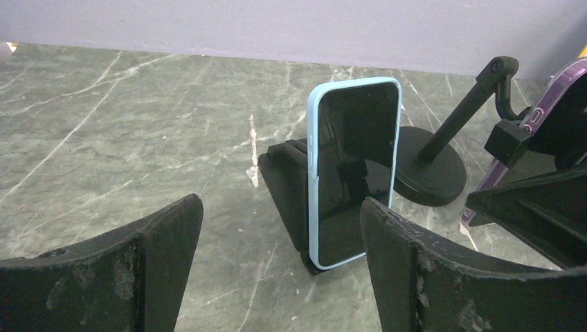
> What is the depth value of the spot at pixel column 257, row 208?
Approx. 0.294 metres.
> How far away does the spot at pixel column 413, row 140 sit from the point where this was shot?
Approx. 0.374 metres.
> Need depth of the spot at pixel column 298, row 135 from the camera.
Approx. 0.363 metres.
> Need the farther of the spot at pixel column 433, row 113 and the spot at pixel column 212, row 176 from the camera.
The spot at pixel column 433, row 113.
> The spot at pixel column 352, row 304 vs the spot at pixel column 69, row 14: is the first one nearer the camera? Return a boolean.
True
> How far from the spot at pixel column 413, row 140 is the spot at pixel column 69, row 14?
Approx. 0.456 metres.
